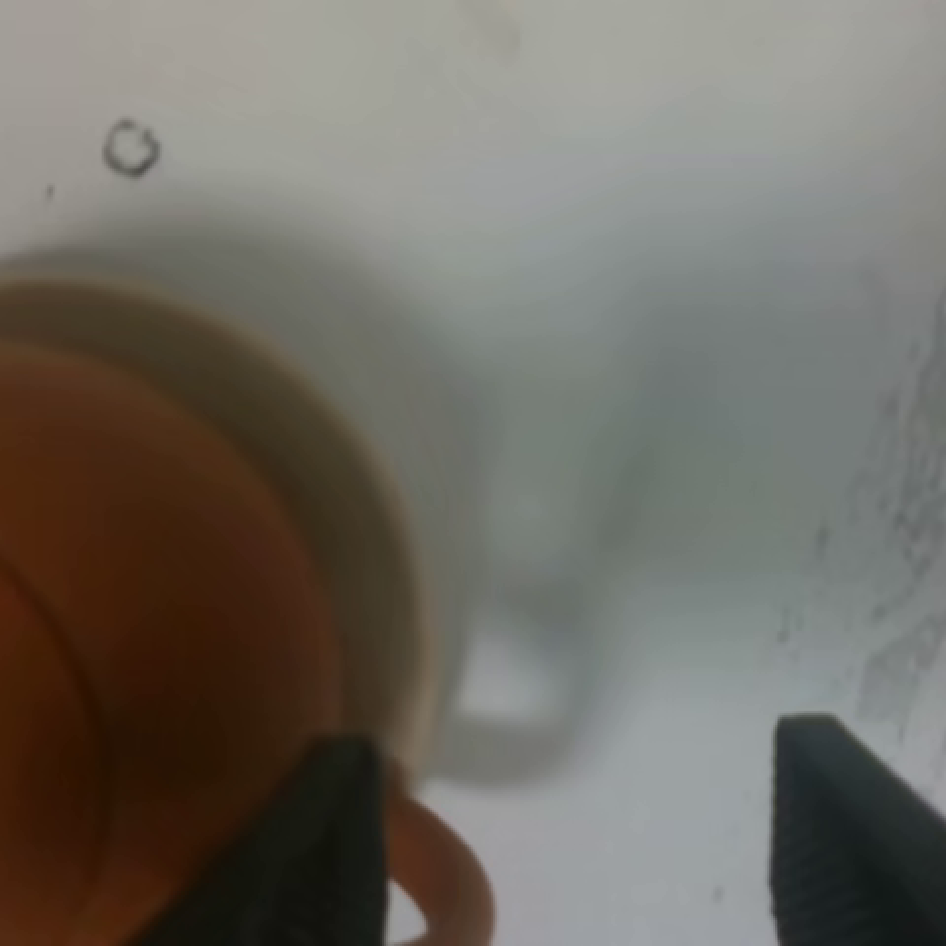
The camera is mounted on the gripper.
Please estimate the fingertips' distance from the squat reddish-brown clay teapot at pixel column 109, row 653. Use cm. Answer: 4.8 cm
